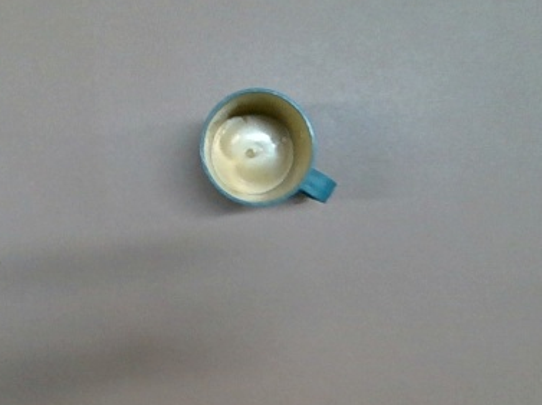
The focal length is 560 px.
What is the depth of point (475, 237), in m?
0.500
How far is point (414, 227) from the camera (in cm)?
50.1
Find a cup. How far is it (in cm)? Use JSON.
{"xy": [258, 147], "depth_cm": 49.1}
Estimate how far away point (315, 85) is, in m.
0.479
